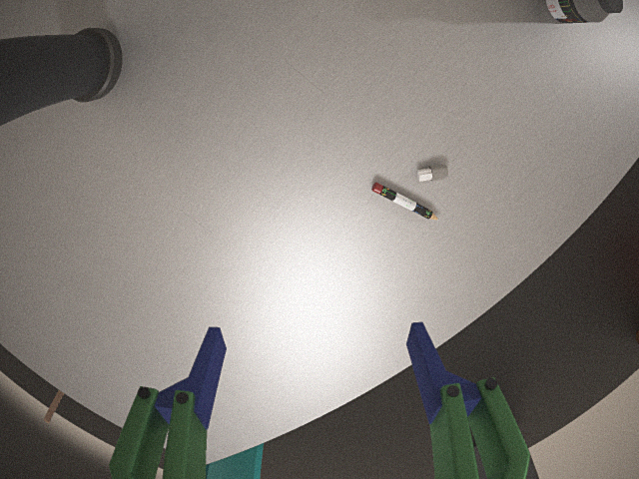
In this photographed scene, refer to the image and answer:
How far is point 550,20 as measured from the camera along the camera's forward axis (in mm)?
225

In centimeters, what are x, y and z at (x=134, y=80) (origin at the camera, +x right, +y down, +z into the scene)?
(-20.8, -17.9, 27.2)

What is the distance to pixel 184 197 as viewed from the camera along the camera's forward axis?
34.7cm

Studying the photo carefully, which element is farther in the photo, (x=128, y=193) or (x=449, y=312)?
(x=449, y=312)

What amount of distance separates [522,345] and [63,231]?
2165 millimetres

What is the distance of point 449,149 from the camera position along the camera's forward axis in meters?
0.32

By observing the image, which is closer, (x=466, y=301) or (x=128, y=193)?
(x=128, y=193)

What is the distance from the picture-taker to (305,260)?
15.48 inches

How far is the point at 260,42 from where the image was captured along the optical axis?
262 mm

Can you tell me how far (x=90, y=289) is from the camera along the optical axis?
426mm

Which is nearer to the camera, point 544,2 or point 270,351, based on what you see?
point 544,2

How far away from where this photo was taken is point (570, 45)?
0.783ft

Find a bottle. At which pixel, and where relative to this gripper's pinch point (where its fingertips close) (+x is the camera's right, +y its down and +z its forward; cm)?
(577, 12), offset (26.5, -27.2, 5.2)

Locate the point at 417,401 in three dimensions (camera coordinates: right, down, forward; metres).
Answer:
(0.660, 1.090, 1.813)

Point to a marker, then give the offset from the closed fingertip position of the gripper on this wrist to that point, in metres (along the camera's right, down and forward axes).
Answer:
(403, 201), offset (0.097, -0.084, 0.218)

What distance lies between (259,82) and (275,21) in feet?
0.22

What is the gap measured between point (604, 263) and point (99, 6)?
2.23 m

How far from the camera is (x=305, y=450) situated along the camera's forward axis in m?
2.23

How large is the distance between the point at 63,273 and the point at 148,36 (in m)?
0.42

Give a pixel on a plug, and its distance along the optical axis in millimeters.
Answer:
[433, 173], 322 millimeters
